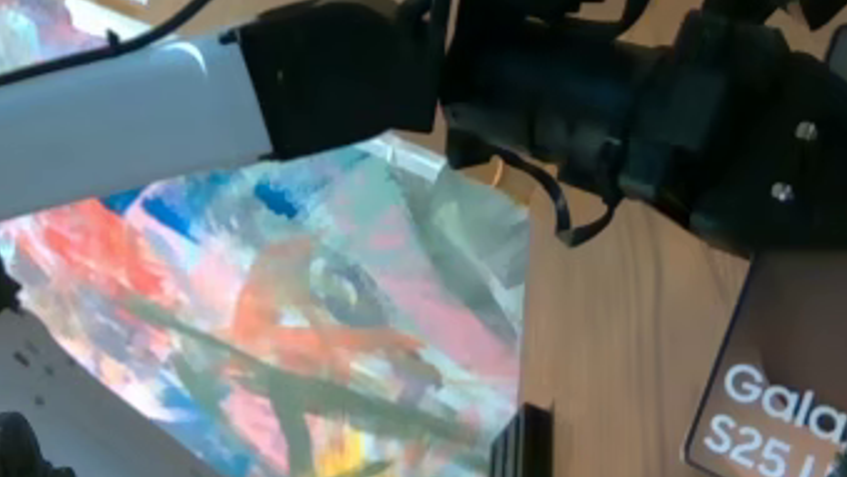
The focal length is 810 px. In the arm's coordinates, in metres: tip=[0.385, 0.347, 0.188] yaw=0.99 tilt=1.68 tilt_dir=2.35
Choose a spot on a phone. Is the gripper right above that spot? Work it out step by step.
Phone: pixel (843, 308)
Spot straight below the gripper: below the picture
Gap right in the picture ≈ 0.020 m
Gap up in the picture ≈ 0.163 m
Picture right, in the arm's axes = (cos(yaw), sin(yaw)) = (cos(0.99), sin(0.99)) = (0.549, 0.836)
Picture up, in the arm's axes = (-sin(yaw), cos(yaw)) = (-0.836, 0.549)
Move = gap right × picture right + gap up × picture up = 0.020 × (0.549, 0.836) + 0.163 × (-0.836, 0.549) = (-0.125, 0.106) m
Target = tip + move = (0.385, 0.347) + (-0.125, 0.106) = (0.260, 0.453) m
Length of the move = √((-0.125)² + 0.106²) = 0.164 m
Lined up (within 0.02 m)? 0.164 ≥ 0.02, so no
